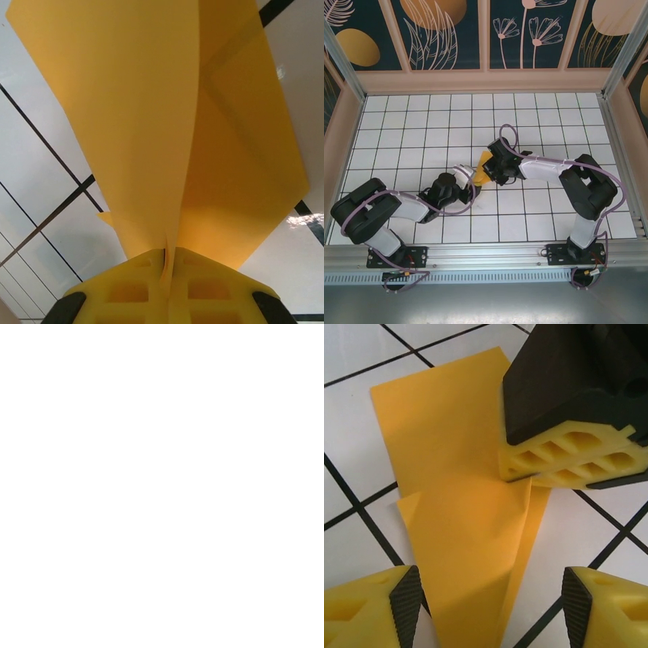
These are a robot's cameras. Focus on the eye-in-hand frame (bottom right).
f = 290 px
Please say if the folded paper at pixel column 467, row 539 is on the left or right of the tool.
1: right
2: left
2: left
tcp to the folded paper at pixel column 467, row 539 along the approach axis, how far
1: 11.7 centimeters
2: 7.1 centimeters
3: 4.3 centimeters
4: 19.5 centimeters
3: 4.3 centimeters
